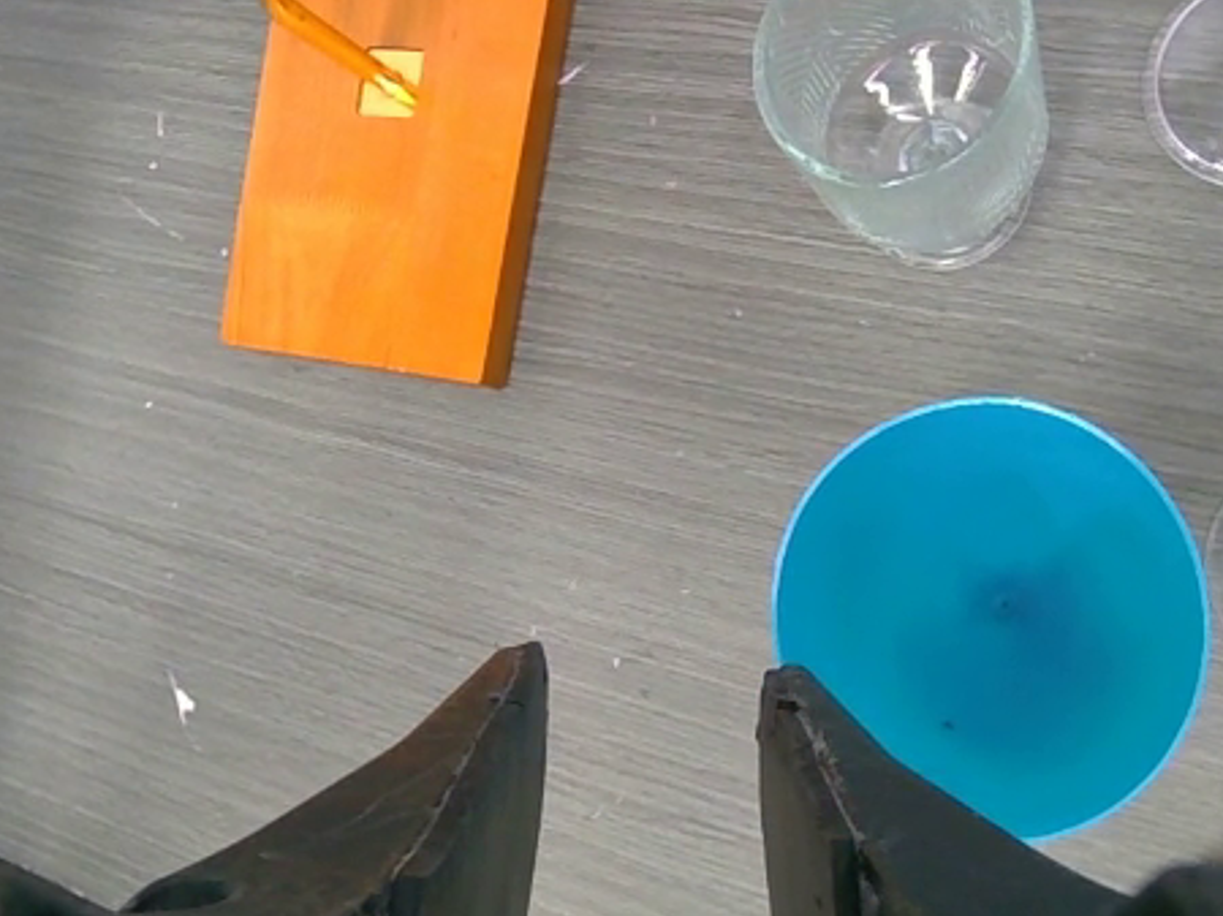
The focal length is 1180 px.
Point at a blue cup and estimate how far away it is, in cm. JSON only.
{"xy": [987, 564], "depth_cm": 28.9}
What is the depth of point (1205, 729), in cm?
36.0
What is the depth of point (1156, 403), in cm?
36.6
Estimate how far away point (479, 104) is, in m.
0.425
